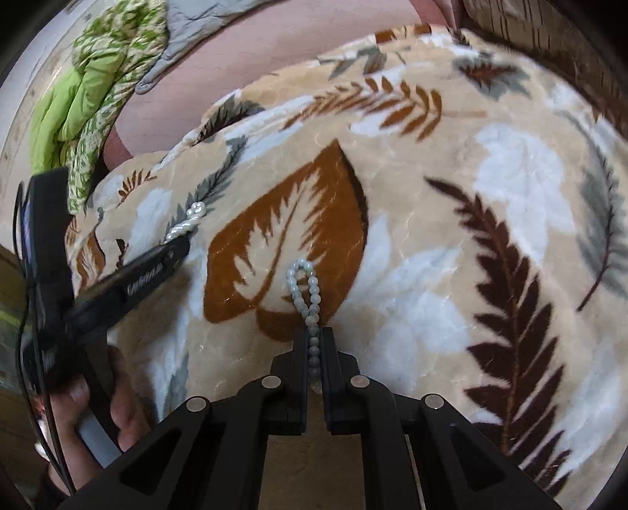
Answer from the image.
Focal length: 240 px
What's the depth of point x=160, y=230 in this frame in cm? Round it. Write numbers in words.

twenty-four centimetres

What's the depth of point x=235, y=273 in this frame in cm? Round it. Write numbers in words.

sixteen centimetres

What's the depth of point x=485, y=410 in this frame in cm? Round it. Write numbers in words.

seven centimetres

